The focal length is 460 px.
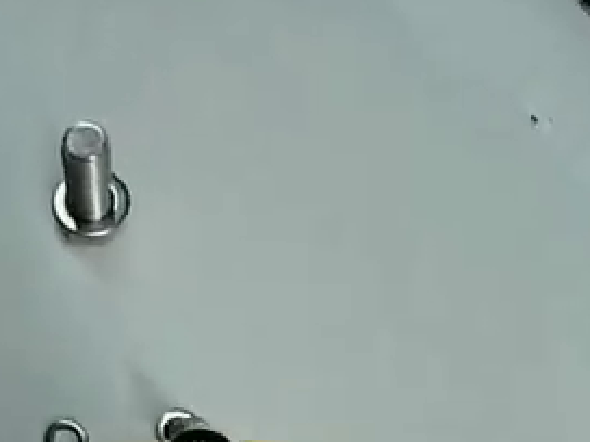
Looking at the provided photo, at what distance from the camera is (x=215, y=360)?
201mm

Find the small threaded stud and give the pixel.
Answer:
(174, 427)

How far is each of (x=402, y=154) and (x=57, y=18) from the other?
253 millimetres

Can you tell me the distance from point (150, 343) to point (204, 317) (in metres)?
0.029

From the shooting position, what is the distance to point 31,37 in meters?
0.248

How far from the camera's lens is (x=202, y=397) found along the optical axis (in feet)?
0.626

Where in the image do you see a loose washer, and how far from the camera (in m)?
(66, 438), 0.160 m

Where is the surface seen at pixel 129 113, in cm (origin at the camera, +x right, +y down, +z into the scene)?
(-9.2, -6.3, 24.4)

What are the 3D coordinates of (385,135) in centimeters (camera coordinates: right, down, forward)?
(6.3, -5.8, 30.7)

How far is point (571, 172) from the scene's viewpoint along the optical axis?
15.58 inches

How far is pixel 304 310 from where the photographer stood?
22.8 cm

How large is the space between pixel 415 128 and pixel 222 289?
0.191 meters

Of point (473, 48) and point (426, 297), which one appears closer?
point (426, 297)

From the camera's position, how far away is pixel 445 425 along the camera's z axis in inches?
9.02

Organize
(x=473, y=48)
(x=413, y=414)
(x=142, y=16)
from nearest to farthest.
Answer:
(x=413, y=414)
(x=142, y=16)
(x=473, y=48)

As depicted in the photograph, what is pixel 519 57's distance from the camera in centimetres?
46.4

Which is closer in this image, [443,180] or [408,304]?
[408,304]

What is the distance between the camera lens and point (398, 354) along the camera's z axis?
0.776ft

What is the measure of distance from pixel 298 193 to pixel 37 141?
0.147 meters

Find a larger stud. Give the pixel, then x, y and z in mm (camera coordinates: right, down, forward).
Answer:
(87, 185), at (-81, -15, 167)
